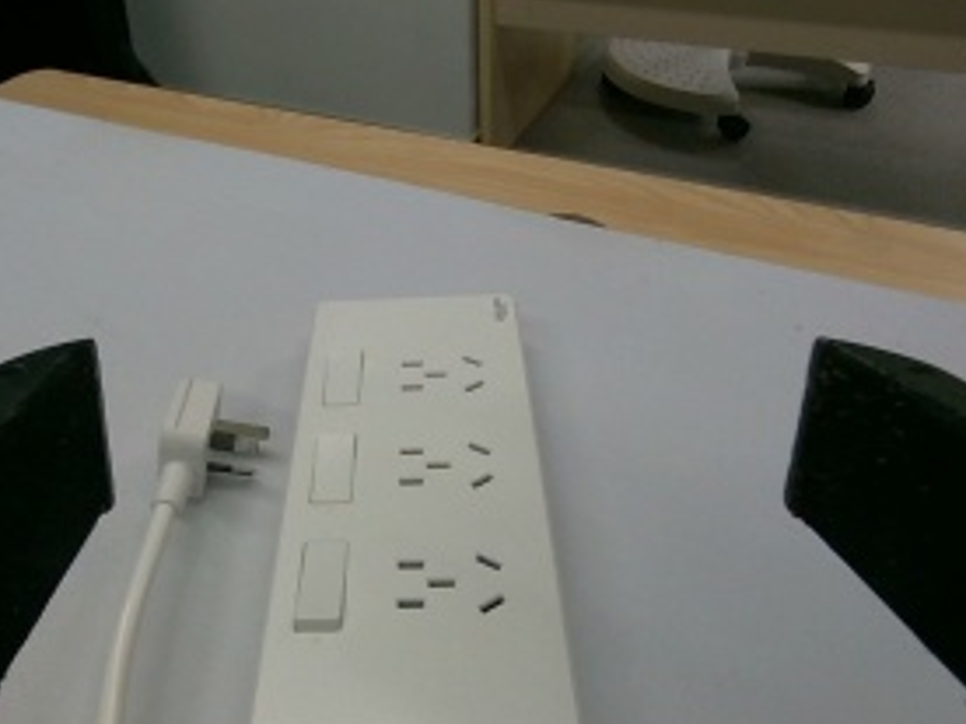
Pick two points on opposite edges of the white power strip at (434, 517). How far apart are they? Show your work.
Physical size ≈ 8.2 cm
Opposite edges: (285, 517), (544, 517)
Apparent size = 544 − 285 = 259 px
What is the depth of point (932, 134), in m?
1.671
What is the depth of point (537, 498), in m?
0.243
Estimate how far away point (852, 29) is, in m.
1.227
